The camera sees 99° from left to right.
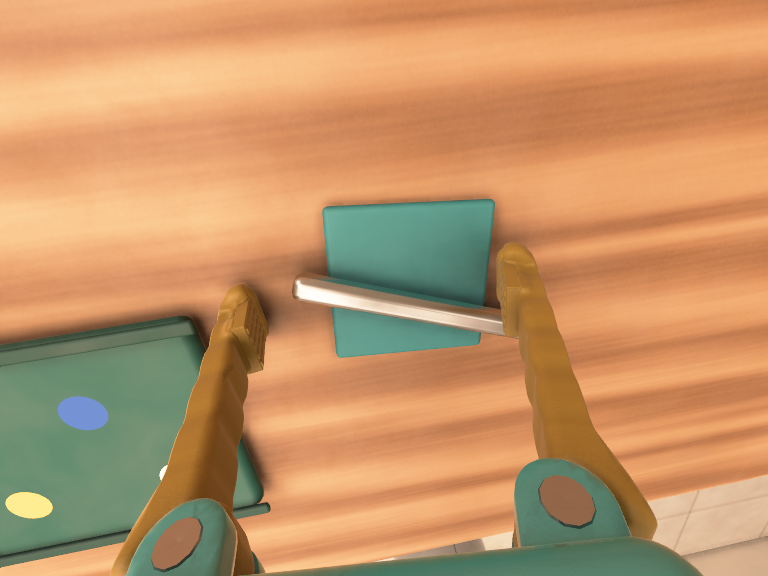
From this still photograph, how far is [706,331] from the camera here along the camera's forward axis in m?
0.232

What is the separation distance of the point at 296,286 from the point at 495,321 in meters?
0.109

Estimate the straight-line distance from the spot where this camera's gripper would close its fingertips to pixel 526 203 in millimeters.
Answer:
94

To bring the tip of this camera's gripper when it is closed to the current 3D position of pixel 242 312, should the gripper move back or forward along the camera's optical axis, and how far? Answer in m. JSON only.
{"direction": "back", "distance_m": 0.025}

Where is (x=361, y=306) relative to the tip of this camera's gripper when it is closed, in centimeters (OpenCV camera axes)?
(-0.8, 0.8, -0.9)

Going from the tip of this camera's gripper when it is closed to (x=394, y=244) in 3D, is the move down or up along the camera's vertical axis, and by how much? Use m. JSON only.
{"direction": "up", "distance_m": 0.024}

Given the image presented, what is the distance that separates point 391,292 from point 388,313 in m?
0.011

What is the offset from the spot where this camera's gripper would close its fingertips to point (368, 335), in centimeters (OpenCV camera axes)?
(-0.5, 2.7, 1.5)

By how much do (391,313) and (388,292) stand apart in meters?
0.011

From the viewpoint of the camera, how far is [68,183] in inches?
5.81

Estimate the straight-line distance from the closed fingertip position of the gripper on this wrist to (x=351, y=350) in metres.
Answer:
0.043

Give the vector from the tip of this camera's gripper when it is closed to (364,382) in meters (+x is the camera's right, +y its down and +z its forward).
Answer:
(-0.009, 0.060, 0.036)

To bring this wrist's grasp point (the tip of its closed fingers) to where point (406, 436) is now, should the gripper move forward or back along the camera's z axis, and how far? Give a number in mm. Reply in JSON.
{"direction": "forward", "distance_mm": 59}

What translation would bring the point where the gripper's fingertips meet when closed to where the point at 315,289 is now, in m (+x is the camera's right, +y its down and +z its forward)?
(-0.030, 0.000, -0.015)

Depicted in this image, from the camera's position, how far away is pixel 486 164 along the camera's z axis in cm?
16.7

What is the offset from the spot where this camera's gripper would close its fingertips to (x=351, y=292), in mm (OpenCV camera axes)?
(-13, 1, -12)

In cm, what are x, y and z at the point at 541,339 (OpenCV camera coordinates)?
(5.1, 1.7, 10.5)

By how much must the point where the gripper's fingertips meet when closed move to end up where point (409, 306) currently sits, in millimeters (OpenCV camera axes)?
(17, 9, -5)

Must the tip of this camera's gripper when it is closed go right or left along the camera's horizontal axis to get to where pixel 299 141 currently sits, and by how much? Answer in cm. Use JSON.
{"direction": "left", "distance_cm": 3.6}

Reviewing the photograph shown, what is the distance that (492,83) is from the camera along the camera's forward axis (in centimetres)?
15.3
